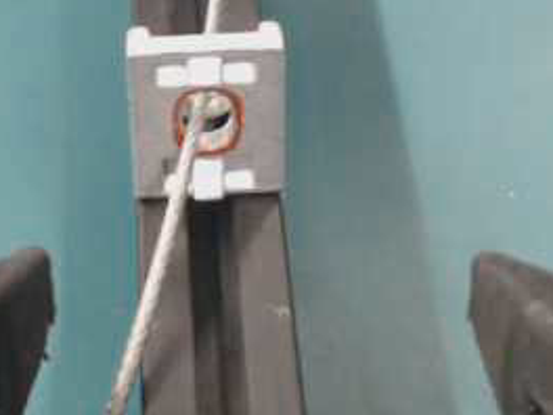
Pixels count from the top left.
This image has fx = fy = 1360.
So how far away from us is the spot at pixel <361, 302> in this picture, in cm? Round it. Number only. 22
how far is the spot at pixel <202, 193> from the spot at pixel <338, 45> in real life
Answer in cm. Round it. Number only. 9
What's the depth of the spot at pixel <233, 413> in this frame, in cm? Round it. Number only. 17
